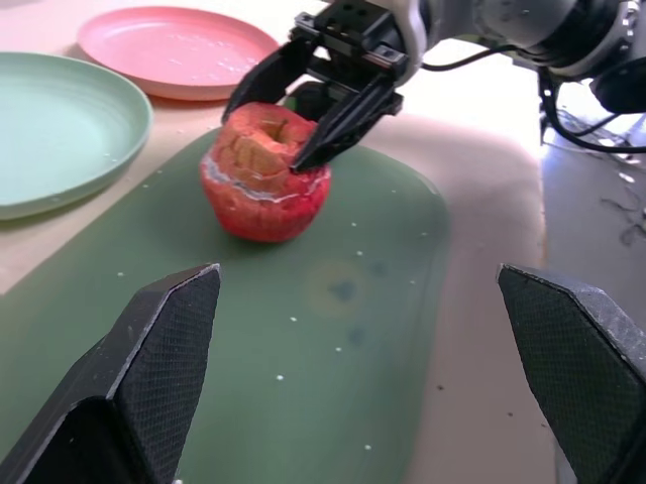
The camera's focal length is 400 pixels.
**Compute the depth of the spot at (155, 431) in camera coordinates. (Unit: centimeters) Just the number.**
6

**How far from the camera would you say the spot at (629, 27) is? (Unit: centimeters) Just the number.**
26

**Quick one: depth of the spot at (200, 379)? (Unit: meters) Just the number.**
0.08

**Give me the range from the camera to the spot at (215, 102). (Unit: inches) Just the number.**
14

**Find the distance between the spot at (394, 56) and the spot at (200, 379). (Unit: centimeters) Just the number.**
20

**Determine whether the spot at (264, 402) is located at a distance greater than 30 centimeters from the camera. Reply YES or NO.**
NO

